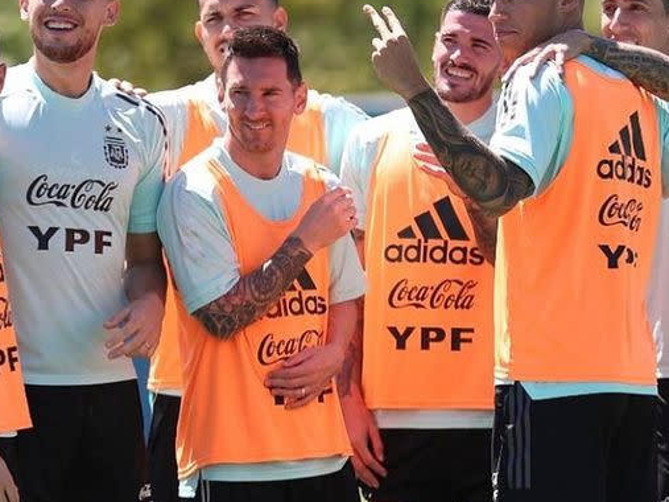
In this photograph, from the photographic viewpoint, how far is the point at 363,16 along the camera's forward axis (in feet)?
229

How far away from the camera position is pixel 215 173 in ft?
48.0

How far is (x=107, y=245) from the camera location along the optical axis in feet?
49.3

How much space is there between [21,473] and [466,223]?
2222 mm

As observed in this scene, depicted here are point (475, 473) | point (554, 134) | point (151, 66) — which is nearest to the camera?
point (554, 134)

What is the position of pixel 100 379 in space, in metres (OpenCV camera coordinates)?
(-0.88, 0.48, 15.04)

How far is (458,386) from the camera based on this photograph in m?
15.7

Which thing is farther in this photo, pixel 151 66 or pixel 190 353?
pixel 151 66

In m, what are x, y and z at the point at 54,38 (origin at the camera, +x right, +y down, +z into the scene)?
(-1.06, -0.80, 15.15)

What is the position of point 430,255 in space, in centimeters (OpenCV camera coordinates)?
(38, 2, 1578)

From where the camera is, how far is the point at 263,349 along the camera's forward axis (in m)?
14.4

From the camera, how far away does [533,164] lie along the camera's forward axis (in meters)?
12.7

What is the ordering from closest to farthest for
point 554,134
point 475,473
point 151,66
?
point 554,134 → point 475,473 → point 151,66

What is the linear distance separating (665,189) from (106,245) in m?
2.22

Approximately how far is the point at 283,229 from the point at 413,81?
2.02 m

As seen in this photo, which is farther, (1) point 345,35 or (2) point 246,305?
(1) point 345,35

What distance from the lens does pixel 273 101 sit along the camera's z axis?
1460 centimetres

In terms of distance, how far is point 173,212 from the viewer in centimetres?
1469

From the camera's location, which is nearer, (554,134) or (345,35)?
(554,134)

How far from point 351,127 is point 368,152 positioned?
26.4 inches

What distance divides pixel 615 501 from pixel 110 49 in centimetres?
5358

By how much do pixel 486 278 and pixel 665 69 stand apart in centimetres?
218

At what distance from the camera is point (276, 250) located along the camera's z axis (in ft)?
47.5
